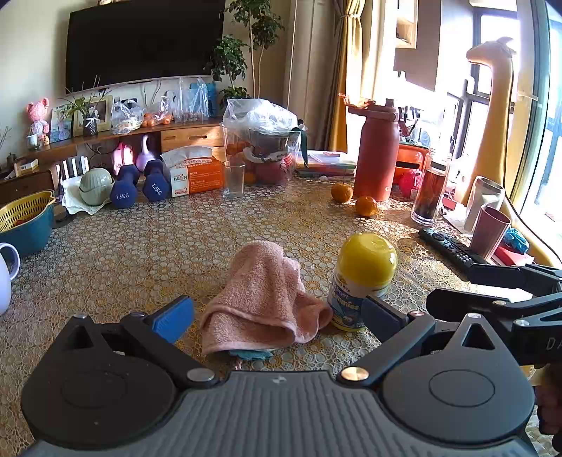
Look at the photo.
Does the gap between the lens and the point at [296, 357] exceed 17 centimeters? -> Yep.
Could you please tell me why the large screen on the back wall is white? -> The large screen on the back wall is actually black, not white.
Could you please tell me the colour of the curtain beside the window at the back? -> Golden yellow
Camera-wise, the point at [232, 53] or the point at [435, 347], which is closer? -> The point at [435, 347].
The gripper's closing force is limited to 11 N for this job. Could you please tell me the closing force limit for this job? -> 11 N
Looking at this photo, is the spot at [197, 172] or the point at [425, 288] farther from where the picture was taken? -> The spot at [197, 172].
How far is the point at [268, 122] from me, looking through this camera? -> 56.1 centimeters.
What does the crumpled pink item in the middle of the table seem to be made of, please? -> Fabric
